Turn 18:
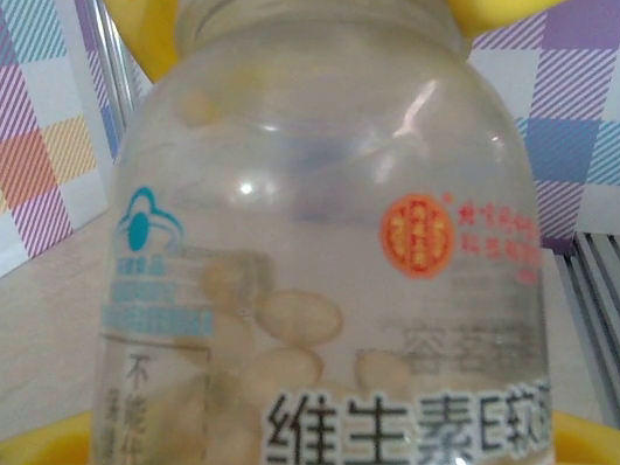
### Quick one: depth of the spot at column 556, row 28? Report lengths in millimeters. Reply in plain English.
It's about 565 mm away.

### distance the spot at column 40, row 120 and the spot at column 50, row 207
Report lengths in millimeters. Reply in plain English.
Roughly 126 mm in a straight line.

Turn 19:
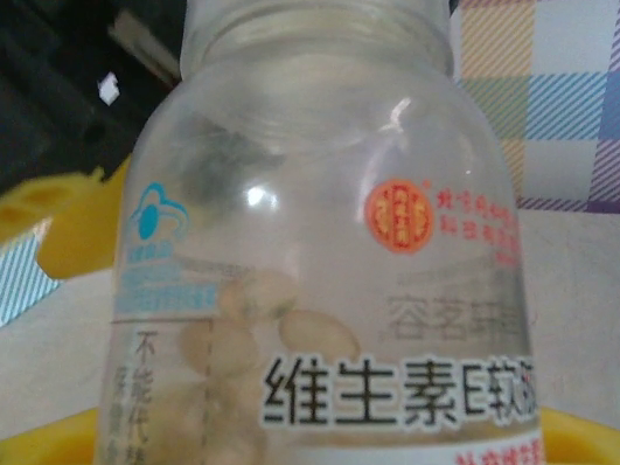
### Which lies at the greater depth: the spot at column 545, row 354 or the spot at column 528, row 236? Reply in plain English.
I'd go with the spot at column 528, row 236.

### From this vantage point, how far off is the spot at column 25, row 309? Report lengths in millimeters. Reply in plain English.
Its depth is about 588 mm.

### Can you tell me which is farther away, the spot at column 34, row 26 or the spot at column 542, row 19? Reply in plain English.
The spot at column 542, row 19 lies farther out.

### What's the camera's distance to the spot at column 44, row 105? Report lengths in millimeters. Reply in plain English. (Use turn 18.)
Roughly 660 mm from the viewpoint.

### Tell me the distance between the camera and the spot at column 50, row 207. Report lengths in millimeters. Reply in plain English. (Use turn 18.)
About 681 mm.

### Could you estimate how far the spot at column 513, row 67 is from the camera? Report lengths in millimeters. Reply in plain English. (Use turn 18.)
The spot at column 513, row 67 sits about 599 mm away.

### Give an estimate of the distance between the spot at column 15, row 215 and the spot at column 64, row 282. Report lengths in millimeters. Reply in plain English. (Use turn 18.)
Looks like 126 mm.

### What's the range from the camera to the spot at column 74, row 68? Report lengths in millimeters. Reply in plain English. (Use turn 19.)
I'd estimate 113 mm.

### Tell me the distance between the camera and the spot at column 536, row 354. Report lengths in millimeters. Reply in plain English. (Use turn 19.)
Roughly 400 mm.

